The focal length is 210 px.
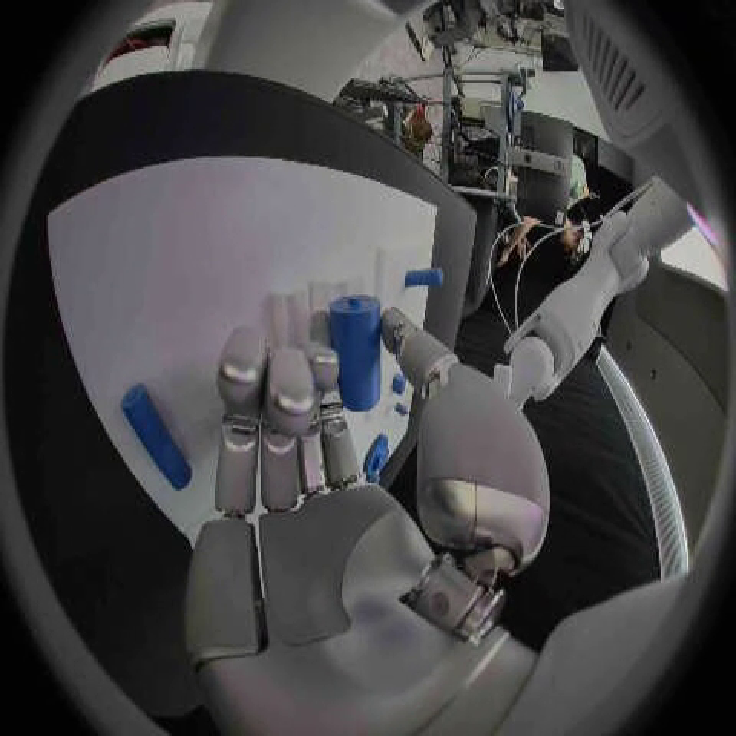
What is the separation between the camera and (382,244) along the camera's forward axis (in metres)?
0.19

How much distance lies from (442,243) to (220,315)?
1.176 ft

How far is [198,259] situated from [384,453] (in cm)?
31.3

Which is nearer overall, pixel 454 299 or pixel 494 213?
pixel 454 299

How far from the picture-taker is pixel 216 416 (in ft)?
0.36

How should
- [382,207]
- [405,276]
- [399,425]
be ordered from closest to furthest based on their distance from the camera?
[382,207]
[405,276]
[399,425]

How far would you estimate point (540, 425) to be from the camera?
114.1cm

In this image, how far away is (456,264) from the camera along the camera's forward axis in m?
0.44

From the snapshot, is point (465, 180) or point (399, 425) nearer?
point (399, 425)

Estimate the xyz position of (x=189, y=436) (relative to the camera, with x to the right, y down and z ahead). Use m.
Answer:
(-0.104, 0.034, 0.095)

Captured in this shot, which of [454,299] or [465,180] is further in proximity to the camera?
[465,180]

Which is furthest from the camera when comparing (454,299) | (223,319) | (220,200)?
(454,299)

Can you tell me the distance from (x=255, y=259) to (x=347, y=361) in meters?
0.08

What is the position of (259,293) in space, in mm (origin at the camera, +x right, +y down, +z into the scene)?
(-61, -35, 112)

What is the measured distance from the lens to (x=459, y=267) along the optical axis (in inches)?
18.52

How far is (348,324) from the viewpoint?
136 mm

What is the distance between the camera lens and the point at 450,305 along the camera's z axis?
48.9 cm

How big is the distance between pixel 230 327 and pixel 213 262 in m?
0.03

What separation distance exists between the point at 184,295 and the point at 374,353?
0.12 meters

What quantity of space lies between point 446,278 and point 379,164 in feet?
0.98

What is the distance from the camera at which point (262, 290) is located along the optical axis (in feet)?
0.37

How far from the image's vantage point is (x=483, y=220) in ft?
3.44

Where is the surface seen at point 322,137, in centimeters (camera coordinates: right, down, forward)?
(-2.7, -12.6, 10.7)
